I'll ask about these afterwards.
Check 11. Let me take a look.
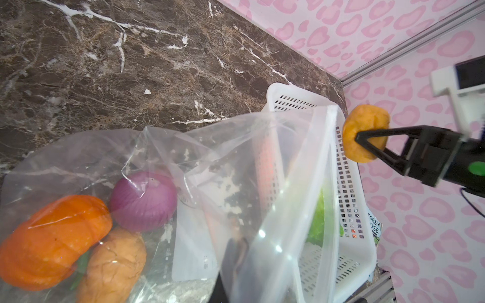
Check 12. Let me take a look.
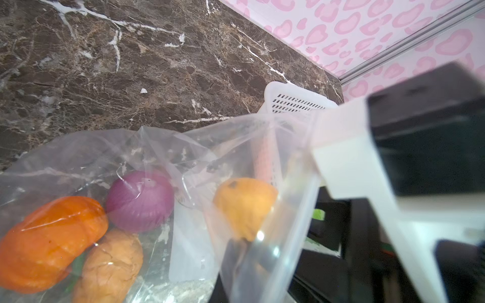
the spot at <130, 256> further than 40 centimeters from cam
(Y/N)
N

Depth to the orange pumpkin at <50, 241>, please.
about 14.8 centimeters

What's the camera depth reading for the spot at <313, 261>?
about 9.7 centimeters

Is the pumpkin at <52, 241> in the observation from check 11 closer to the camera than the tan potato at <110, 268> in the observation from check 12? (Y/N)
Y

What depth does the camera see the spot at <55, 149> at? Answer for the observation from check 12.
about 20.7 centimeters

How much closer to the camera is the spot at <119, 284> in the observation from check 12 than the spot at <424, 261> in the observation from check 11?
36.5 centimeters

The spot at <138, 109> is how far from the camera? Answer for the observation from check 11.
about 27.1 centimeters

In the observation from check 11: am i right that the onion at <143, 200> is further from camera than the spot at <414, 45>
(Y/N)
N

